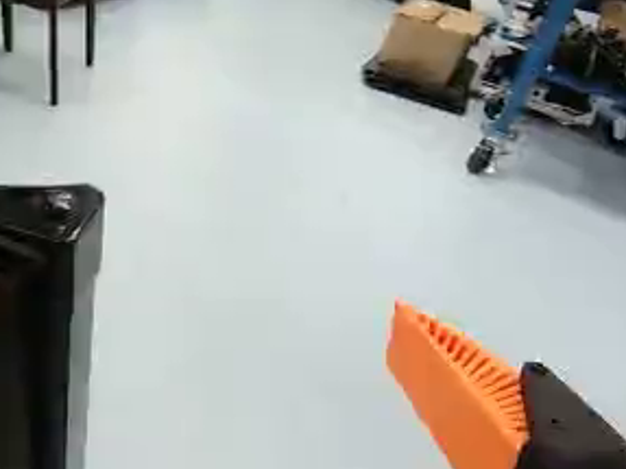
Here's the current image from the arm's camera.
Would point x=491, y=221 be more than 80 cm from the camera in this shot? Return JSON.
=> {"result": true}
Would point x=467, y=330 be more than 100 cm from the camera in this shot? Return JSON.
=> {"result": true}
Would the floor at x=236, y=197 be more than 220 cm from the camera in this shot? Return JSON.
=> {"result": false}
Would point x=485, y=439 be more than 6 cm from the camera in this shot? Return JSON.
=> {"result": true}
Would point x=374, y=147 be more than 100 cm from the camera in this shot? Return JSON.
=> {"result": true}
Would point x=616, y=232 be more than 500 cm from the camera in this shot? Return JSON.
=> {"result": false}
